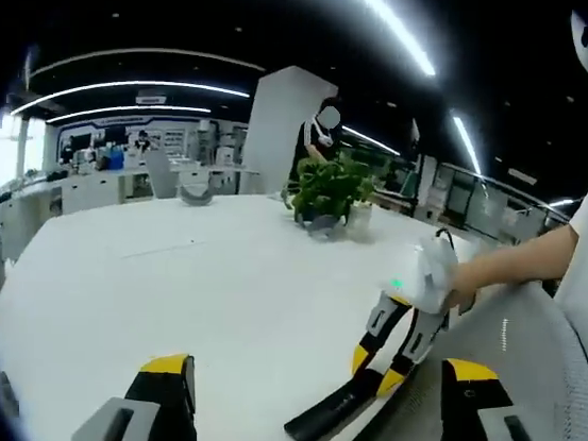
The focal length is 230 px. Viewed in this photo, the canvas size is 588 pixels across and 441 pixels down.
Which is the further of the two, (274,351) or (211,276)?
(211,276)

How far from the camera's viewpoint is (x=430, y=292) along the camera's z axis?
176 millimetres

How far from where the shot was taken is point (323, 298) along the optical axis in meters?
0.429

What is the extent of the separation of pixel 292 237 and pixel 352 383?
0.537m

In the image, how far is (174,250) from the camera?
1.737ft

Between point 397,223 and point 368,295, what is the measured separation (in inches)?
35.73

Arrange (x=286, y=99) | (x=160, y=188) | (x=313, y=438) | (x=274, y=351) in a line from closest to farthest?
(x=313, y=438)
(x=274, y=351)
(x=160, y=188)
(x=286, y=99)

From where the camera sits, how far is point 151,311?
30.8cm

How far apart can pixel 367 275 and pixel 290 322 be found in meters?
0.278

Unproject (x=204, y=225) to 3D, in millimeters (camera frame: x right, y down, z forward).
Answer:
(-303, 12, 720)

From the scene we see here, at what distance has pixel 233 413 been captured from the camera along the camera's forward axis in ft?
0.578

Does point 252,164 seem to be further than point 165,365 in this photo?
Yes

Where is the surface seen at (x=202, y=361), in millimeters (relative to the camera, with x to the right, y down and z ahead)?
(-131, 184, 242)

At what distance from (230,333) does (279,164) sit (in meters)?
2.500

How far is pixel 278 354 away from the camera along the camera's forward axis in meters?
0.279

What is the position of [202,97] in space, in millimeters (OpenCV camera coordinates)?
(-1876, -2499, 3753)

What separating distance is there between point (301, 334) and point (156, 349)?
9.08 inches

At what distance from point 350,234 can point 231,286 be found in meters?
0.545

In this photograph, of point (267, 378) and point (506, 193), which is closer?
point (267, 378)

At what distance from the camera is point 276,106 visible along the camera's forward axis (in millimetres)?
2586

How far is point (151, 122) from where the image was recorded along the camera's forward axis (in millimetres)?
3685

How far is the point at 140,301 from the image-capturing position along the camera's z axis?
32.3 cm

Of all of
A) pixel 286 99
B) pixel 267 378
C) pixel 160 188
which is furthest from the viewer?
pixel 286 99
